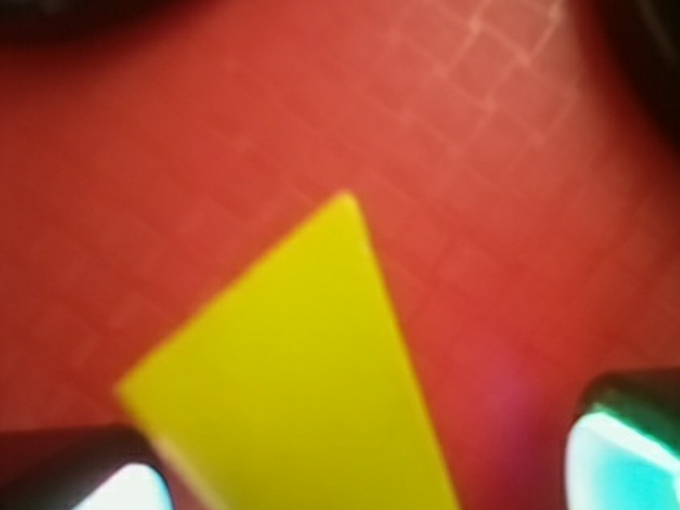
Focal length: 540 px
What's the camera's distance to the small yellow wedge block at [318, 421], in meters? about 0.08 meters
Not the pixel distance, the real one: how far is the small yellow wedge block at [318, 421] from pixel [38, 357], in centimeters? about 4 centimeters
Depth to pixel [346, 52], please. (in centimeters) about 8 centimeters
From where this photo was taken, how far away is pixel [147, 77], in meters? about 0.08 meters
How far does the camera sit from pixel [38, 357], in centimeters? about 8 centimeters
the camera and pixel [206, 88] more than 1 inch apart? yes
